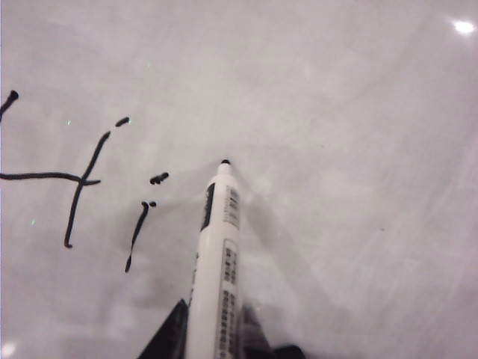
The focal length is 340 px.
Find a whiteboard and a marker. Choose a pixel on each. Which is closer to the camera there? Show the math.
Whiteboard: pixel (339, 108), depth ~ 15.7 cm
Marker: pixel (213, 302), depth ~ 9.3 cm
Depths: 9.3 < 15.7
Closer to the camera: marker
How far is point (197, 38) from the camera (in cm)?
15.5
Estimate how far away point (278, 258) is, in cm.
18.3
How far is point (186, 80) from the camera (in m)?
0.161
